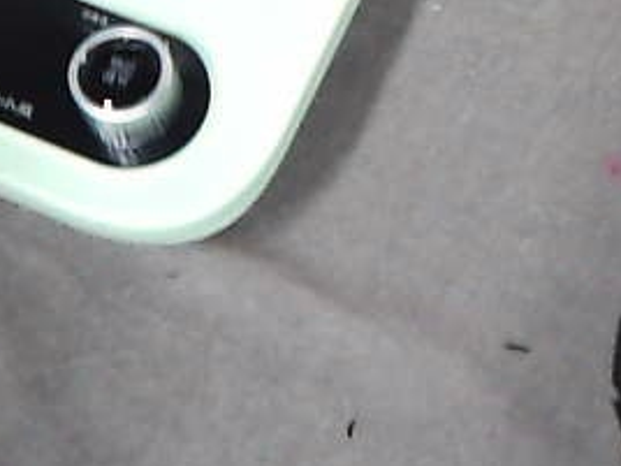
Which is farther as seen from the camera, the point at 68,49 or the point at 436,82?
the point at 436,82

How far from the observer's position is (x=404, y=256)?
373 millimetres

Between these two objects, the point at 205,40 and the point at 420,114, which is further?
the point at 420,114

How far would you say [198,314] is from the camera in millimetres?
368

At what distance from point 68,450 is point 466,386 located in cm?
13.4

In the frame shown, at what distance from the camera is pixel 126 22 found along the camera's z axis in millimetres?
340

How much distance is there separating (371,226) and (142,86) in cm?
10.5

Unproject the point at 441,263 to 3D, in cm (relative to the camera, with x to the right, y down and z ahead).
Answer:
(4.6, 1.0, 37.1)

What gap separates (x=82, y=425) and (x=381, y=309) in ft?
0.354

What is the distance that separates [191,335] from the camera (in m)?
0.366

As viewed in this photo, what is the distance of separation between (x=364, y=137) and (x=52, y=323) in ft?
0.427

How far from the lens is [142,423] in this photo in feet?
1.174

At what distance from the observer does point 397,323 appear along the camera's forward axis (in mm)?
365

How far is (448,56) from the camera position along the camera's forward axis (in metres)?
0.395

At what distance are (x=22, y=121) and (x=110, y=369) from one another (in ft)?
0.300

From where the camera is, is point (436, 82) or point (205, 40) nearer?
point (205, 40)

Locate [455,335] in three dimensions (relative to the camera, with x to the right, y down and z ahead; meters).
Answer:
(0.049, 0.034, 0.364)

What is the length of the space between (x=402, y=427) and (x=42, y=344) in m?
0.125

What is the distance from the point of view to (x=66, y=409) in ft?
1.179

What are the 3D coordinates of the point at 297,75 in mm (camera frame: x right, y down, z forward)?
(-4, -51, 335)

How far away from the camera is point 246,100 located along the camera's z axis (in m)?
0.332
